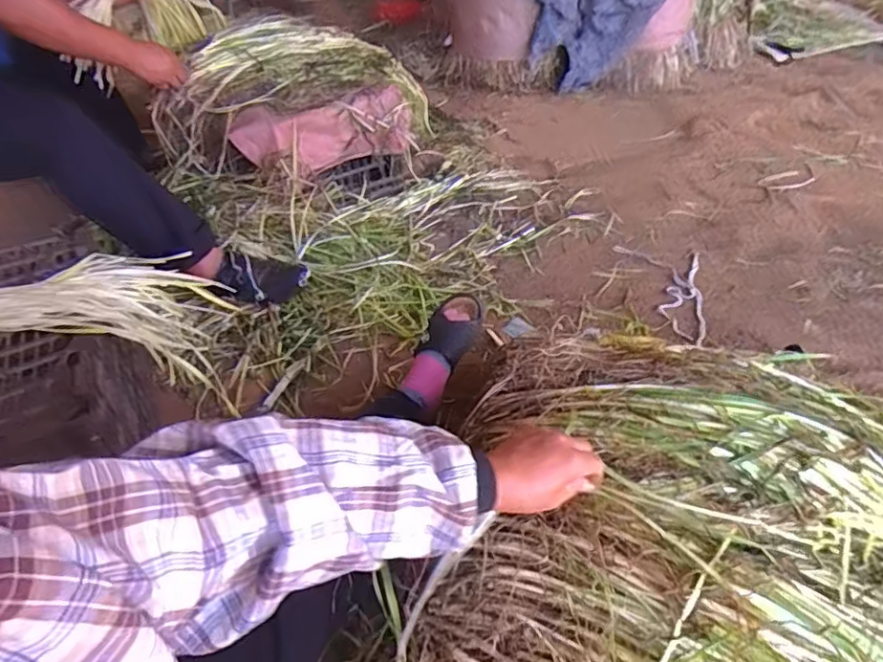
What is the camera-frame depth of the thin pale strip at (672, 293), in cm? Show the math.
Edge pixels: (631, 249), (698, 346)
True size across the view ≈ 25.0 cm
Size in the image = √((698 − 631)² + (346 − 249)²) = 118 px
Focal length ≈ 570 px
Distance = focal length × true size / size in the image = 570 × 25.0 / 118 = 120.8 cm
